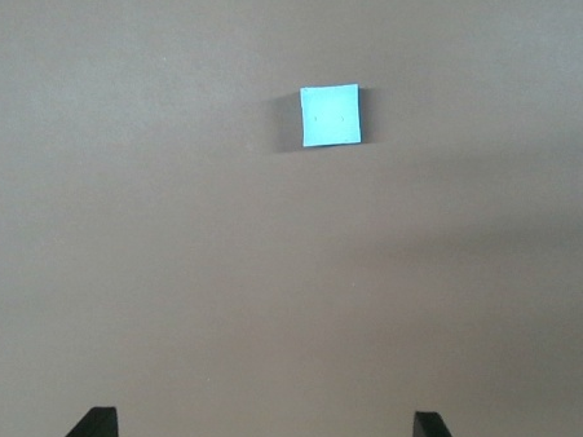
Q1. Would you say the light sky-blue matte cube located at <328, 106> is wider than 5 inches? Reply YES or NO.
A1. NO

